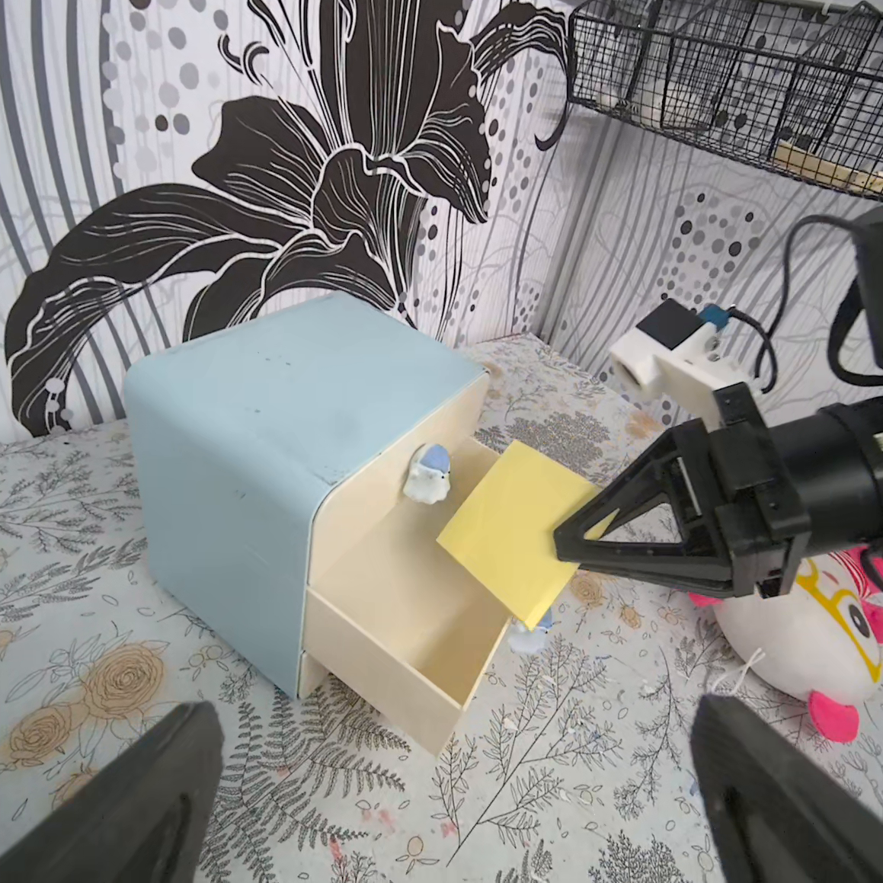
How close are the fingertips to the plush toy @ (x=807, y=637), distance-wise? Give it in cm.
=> about 38.2 cm
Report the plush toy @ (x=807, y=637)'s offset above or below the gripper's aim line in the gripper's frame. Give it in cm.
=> 20.1 cm down
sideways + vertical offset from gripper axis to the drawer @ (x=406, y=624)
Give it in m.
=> 0.026 m to the left, 0.153 m down
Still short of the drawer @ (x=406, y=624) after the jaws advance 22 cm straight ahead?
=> no
